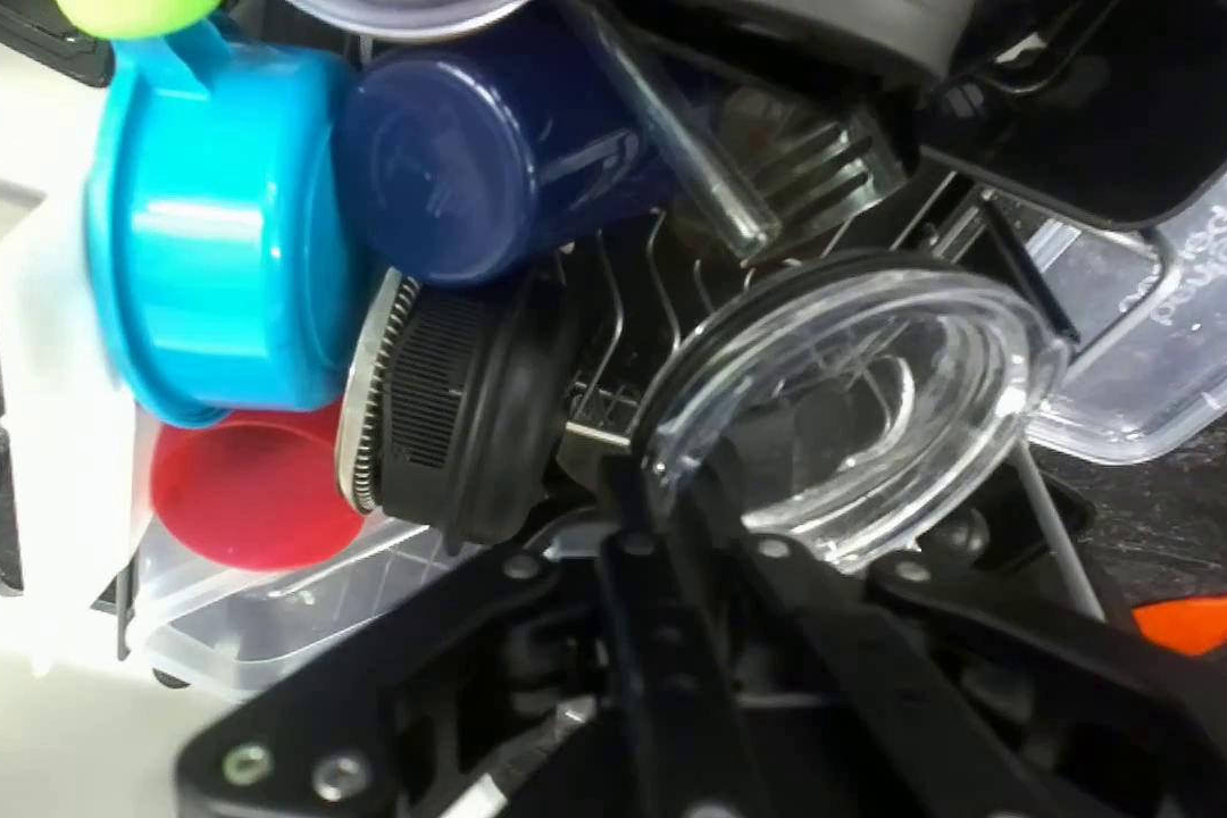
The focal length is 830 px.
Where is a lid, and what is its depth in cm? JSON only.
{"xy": [848, 390], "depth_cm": 18.6}
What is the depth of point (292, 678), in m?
0.096
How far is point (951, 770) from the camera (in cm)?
7.4
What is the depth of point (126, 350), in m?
0.209
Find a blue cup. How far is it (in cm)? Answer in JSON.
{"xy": [226, 259], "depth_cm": 20.0}
